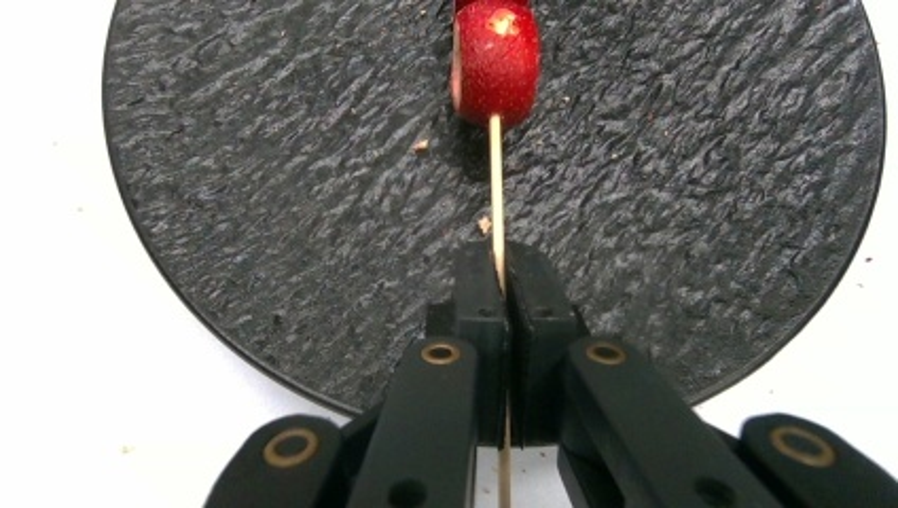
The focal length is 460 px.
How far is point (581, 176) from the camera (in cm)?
12.8
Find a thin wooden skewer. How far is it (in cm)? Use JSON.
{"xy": [496, 202], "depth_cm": 9.7}
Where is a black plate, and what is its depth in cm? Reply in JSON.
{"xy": [693, 164], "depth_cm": 12.7}
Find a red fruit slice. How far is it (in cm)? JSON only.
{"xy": [494, 79], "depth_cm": 9.7}
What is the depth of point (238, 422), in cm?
11.8
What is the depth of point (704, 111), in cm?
13.2
